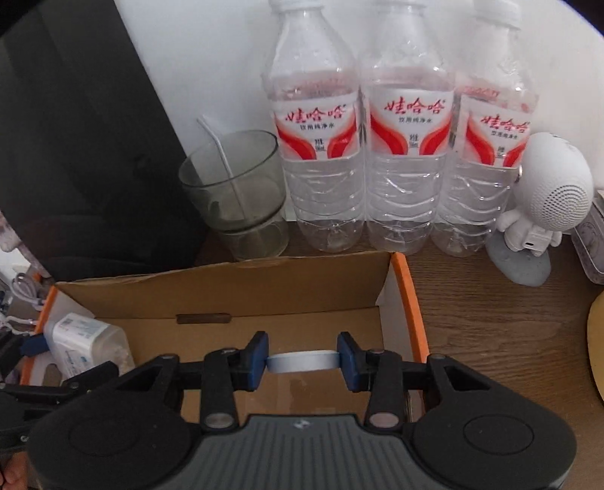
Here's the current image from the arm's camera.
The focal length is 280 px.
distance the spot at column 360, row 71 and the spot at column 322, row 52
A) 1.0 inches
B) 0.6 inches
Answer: A) 1.0 inches
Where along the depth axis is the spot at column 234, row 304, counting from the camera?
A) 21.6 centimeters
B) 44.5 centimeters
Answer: A) 21.6 centimeters
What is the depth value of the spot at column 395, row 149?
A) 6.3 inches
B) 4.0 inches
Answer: A) 6.3 inches
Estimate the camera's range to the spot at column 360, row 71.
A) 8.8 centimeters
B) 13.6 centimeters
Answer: B) 13.6 centimeters
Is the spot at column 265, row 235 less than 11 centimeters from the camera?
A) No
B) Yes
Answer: A) No
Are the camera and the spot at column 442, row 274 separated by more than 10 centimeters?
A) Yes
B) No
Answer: A) Yes
